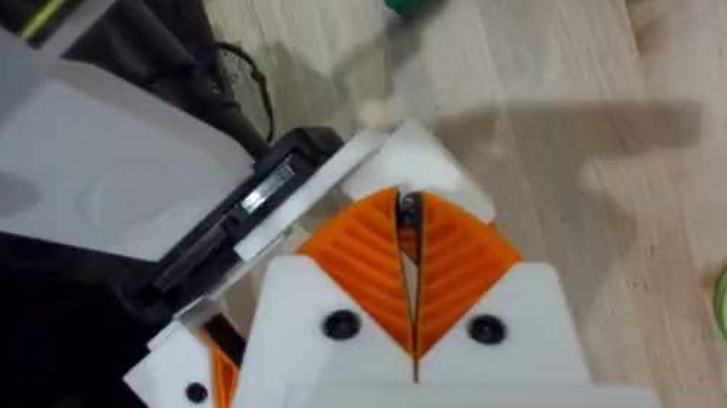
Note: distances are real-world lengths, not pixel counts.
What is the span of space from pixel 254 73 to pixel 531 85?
205 millimetres

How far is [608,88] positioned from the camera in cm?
34.4

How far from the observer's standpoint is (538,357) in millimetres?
124

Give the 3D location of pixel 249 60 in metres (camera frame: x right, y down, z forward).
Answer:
(-0.085, -0.109, 0.406)

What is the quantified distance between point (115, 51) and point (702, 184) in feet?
1.14

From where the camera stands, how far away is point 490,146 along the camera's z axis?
1.218 feet

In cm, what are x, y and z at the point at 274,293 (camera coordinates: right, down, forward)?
(-2.5, 2.6, 15.6)

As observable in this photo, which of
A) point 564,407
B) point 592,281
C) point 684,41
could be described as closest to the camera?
point 564,407

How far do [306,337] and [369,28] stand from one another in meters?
0.29

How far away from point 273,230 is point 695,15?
0.994 feet

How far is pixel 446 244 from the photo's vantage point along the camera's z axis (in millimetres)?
169

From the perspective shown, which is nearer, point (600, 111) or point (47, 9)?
point (47, 9)

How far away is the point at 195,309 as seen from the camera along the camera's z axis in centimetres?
25.2

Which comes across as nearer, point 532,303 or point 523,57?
point 532,303

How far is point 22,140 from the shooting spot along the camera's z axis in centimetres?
15.0

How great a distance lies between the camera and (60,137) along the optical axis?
156 millimetres

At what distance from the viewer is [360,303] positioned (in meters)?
0.15

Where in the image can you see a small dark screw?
(407, 210)
